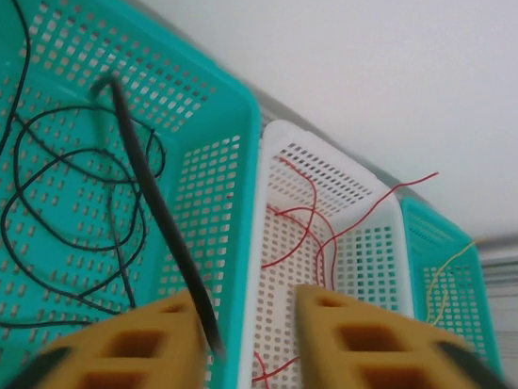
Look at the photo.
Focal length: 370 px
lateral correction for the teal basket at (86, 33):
5.5 in to the left
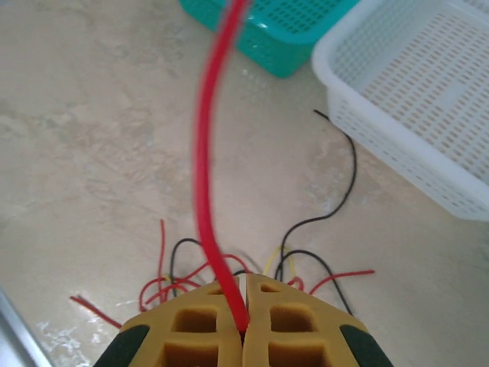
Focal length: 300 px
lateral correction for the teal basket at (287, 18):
2.3 in to the right
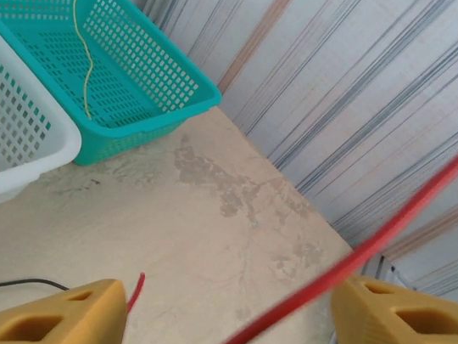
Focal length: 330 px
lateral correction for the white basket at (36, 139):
7.6 in to the left
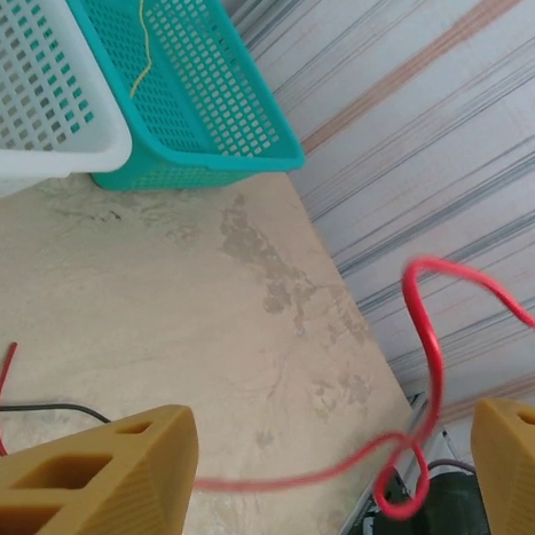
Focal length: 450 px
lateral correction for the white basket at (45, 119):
8.4 in to the left
